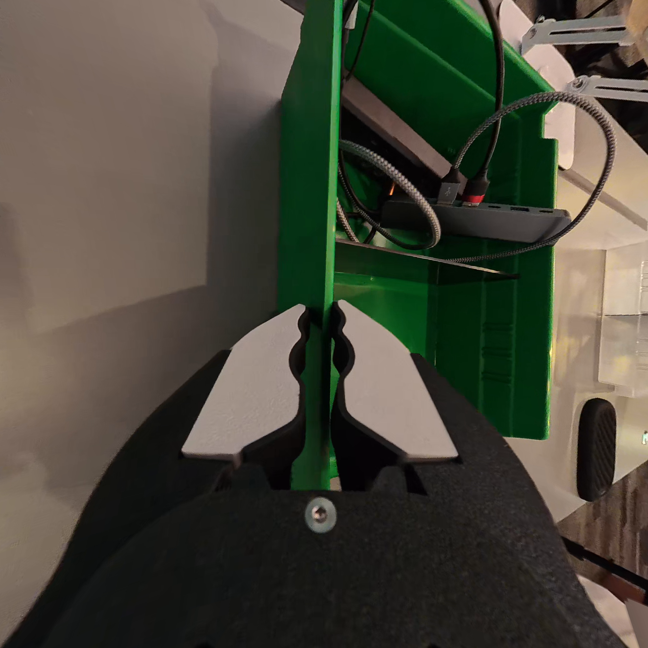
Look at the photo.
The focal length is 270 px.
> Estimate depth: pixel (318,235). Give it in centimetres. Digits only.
13.3
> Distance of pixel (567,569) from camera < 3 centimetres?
no
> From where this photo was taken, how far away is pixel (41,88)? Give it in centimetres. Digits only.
14.7
